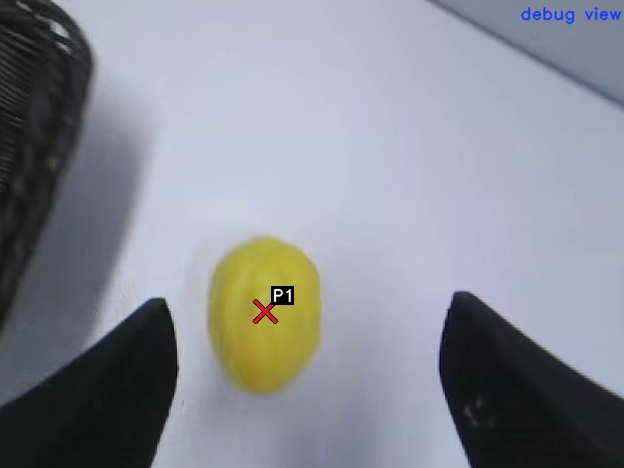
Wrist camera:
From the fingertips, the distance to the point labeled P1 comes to 0.12 meters.
